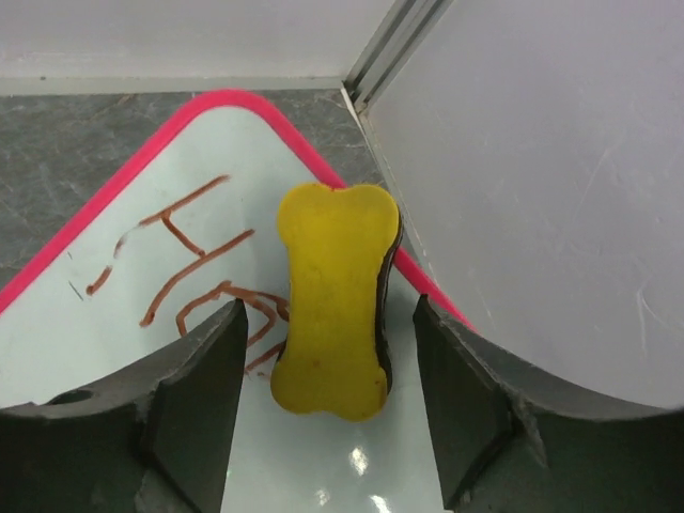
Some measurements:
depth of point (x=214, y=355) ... 105mm
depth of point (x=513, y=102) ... 366mm
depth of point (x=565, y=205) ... 346mm
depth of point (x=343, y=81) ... 493mm
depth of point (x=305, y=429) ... 143mm
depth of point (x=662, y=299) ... 301mm
